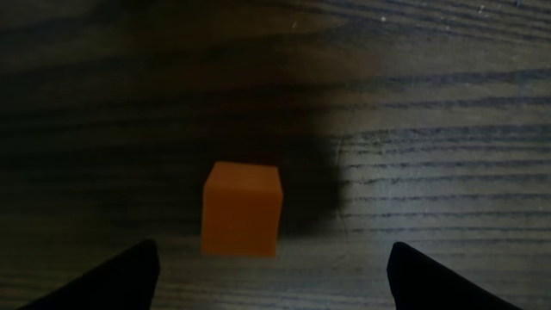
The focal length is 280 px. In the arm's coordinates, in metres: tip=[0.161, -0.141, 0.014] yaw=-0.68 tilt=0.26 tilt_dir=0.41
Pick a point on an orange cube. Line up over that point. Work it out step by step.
Orange cube: pixel (243, 209)
Where the gripper would land: (270, 258)
Gap right in the picture: about -0.009 m
Gap up in the picture: about 0.019 m
Picture right, in the arm's axes = (cos(yaw), sin(yaw)) = (cos(-0.68), sin(-0.68)) = (0.778, -0.629)
Picture up, in the arm's axes = (-sin(yaw), cos(yaw)) = (0.629, 0.778)
Move = gap right * picture right + gap up * picture up = -0.009 * (0.778, -0.629) + 0.019 * (0.629, 0.778) = (0.005, 0.020) m
Target = tip + move = (0.161, -0.141) + (0.005, 0.020) = (0.166, -0.121) m
Distance to move = sqrt(0.005^2 + 0.020^2) = 0.021 m
Lined up before moving (within 0.02 m)? 0.021 >= 0.02, so no
